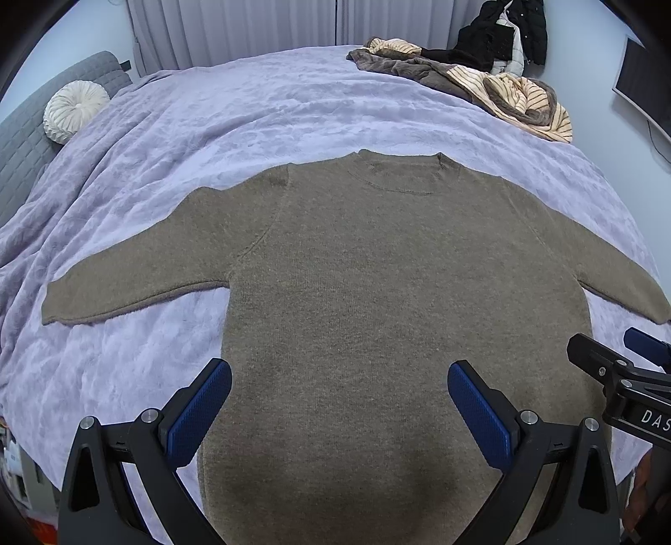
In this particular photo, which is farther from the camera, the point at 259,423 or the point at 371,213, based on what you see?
the point at 371,213

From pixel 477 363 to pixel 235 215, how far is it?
305 mm

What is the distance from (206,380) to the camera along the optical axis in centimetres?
8.9

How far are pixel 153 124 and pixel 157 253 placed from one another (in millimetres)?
583

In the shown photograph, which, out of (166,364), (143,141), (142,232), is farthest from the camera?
(143,141)

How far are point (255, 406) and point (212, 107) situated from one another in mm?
749

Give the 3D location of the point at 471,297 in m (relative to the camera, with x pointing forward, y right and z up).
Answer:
(0.226, 0.129, -0.011)

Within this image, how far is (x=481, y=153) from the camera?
35.7cm

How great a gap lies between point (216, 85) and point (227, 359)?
3.225 feet

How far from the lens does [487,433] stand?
0.068 meters

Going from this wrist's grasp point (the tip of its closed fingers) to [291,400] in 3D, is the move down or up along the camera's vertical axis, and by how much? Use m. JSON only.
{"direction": "down", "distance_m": 0.054}

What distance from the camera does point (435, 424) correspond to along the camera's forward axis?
0.167 m

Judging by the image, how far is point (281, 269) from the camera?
0.816ft

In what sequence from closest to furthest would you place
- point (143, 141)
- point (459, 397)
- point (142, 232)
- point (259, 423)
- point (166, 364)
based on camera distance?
point (459, 397)
point (259, 423)
point (166, 364)
point (142, 232)
point (143, 141)

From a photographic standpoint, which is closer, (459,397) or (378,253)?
(459,397)

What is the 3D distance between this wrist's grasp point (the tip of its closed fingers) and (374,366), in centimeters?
7.6

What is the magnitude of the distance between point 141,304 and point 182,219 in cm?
12.4

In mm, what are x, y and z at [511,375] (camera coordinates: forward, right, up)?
(181, 153, -79)

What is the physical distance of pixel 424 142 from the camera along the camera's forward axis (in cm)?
36.9

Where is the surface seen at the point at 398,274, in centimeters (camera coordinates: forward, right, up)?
(24.4, 5.8, 1.1)

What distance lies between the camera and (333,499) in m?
0.141

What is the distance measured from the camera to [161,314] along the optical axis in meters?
0.233

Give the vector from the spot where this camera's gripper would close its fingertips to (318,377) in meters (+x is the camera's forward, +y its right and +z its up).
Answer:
(0.063, -0.015, -0.036)

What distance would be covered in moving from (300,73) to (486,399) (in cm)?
92.0

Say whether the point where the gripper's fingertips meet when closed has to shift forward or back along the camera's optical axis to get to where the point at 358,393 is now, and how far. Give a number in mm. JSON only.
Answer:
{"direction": "forward", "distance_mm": 53}

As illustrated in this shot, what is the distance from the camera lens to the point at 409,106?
0.429m
